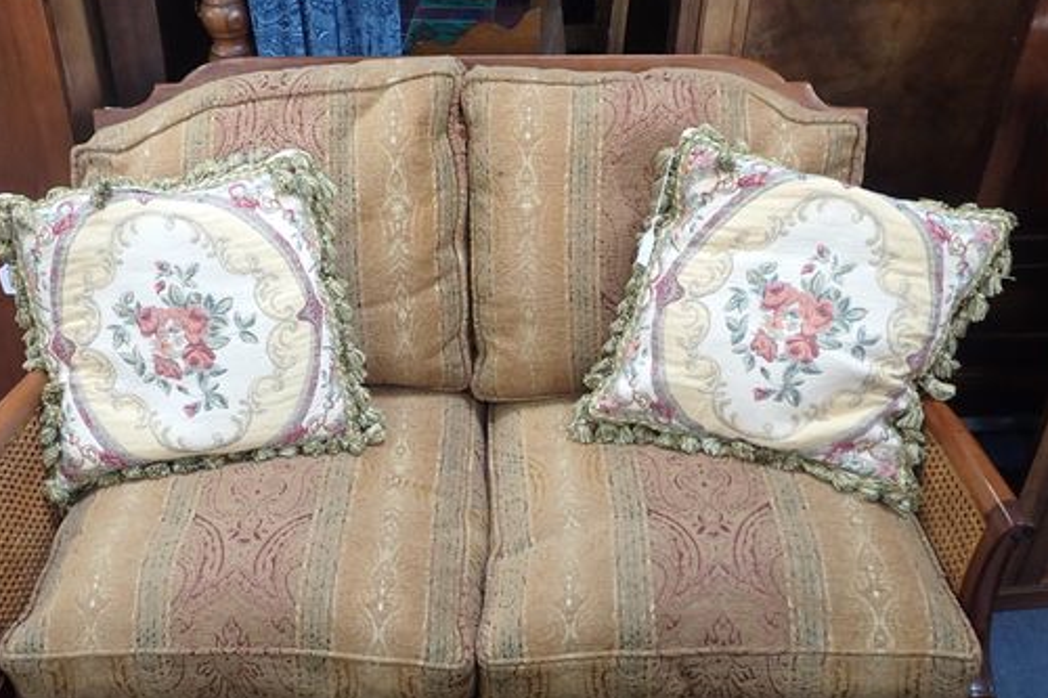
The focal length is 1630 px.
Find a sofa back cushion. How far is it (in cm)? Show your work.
Location: (369, 177)
Edge pixels: (202, 84), (466, 277)
Apparent size = √((466 - 202)² + (277 - 84)²) = 327 px
True size ≈ 44.4 cm
Depth = focal length · true size / apparent size = 1630 · 44.4 / 327 = 221.3 cm
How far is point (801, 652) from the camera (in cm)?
190.6
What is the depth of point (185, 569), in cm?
197.4
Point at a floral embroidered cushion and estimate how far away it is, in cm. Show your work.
Location: (791, 321)
Edge pixels: (606, 346), (996, 292)
Apparent size = √((996 - 606)² + (346 - 292)²) = 394 px
True size ≈ 49.8 cm
Depth = focal length · true size / apparent size = 1630 · 49.8 / 394 = 206.0 cm
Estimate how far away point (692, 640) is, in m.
1.91
